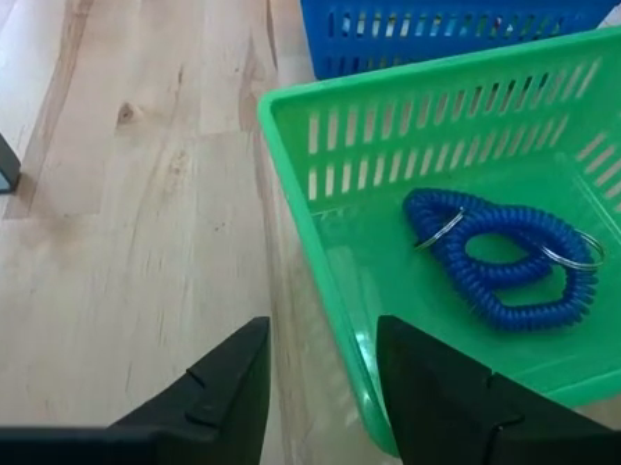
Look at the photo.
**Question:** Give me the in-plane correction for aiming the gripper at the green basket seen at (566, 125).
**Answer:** Right by 0.107 meters; up by 0.042 meters.

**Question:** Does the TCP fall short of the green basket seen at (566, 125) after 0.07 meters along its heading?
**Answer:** Yes.

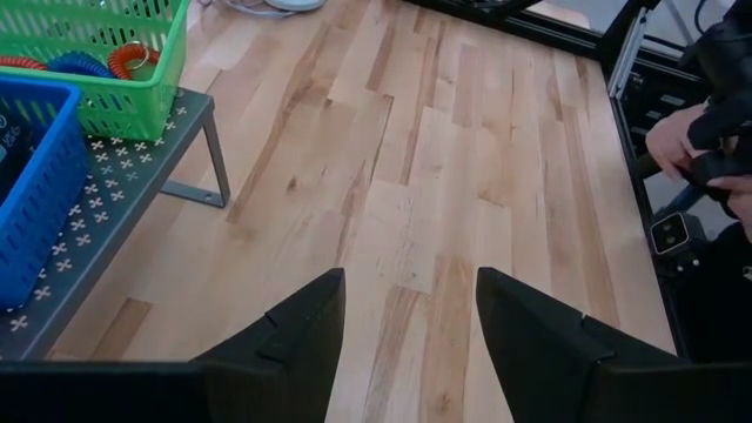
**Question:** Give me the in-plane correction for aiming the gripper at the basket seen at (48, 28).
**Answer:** Left by 0.242 meters; up by 0.088 meters.

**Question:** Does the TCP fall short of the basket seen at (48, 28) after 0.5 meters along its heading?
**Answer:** No.

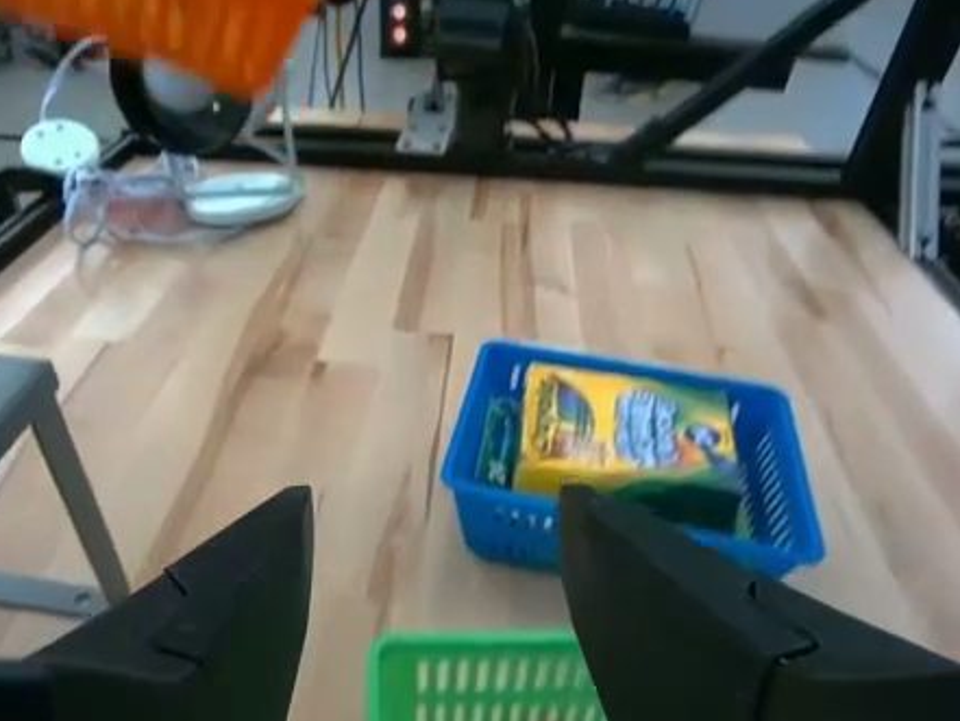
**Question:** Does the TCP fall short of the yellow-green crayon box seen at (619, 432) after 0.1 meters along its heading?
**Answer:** Yes.

